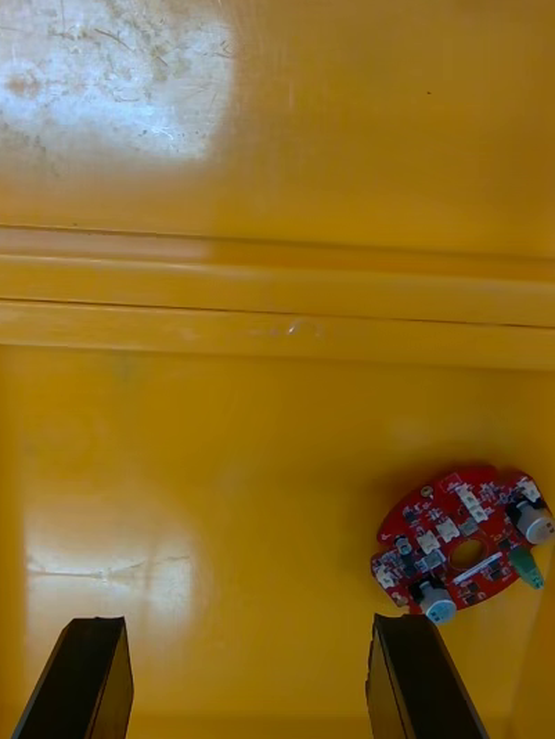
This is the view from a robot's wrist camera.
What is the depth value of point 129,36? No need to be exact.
8 in
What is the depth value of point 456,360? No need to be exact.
7 in
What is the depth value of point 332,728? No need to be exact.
12 in
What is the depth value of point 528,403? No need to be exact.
10 in
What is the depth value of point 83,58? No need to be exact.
8 in
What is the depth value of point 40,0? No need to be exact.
8 in
